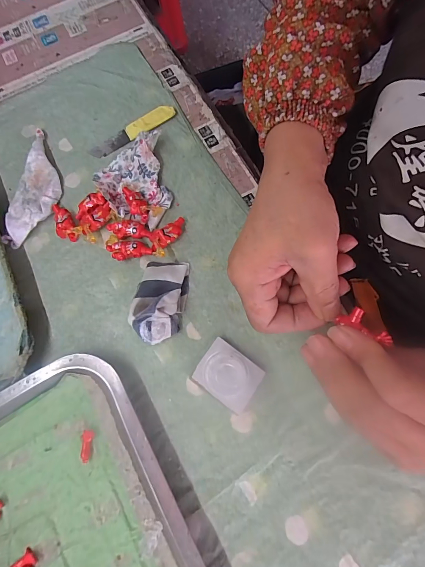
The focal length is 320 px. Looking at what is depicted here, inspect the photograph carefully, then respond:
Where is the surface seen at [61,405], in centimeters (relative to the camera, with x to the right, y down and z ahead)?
(-13.0, 10.1, 28.9)

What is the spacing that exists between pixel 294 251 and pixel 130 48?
348 millimetres

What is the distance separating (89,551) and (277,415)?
17.4cm

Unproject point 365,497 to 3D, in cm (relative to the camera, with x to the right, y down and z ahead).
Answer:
(11.7, 16.0, 27.5)

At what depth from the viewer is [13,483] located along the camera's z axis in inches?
10.96

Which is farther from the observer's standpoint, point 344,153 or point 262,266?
point 344,153

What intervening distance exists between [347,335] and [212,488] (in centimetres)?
16.3

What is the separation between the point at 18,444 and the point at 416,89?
15.97 inches

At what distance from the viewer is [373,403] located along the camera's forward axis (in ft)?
0.666

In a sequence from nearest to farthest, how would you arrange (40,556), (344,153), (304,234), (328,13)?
(304,234)
(328,13)
(40,556)
(344,153)

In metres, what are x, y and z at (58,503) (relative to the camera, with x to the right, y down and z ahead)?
(-0.122, 0.170, 0.275)

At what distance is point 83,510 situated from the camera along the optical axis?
10.79 inches

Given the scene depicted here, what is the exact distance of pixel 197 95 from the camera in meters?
0.349

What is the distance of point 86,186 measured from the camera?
33.1cm

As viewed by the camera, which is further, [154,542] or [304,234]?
[154,542]

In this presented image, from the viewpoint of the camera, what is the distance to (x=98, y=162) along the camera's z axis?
1.096 feet

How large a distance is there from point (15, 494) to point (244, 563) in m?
0.186

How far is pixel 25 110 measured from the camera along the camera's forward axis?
34.7cm

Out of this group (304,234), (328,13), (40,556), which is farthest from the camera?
(40,556)

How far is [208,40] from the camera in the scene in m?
1.239

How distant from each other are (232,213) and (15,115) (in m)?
0.278

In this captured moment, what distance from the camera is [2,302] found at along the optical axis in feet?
0.993

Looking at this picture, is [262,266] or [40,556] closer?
[262,266]
